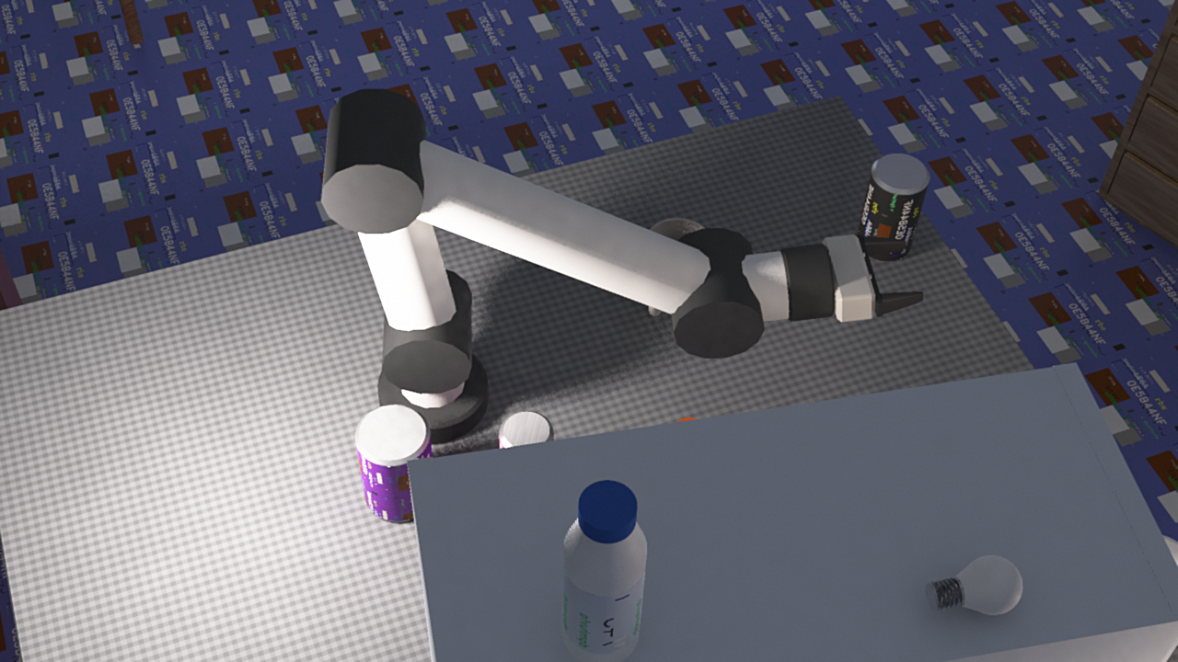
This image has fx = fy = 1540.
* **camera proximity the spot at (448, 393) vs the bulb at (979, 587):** The bulb at (979, 587).
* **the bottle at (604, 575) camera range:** 0.79 meters.
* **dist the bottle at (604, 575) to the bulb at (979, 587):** 0.23 meters.
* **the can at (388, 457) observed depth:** 1.50 meters.
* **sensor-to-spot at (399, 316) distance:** 1.52 meters.
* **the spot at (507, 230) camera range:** 1.43 meters.
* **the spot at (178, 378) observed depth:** 1.70 meters.
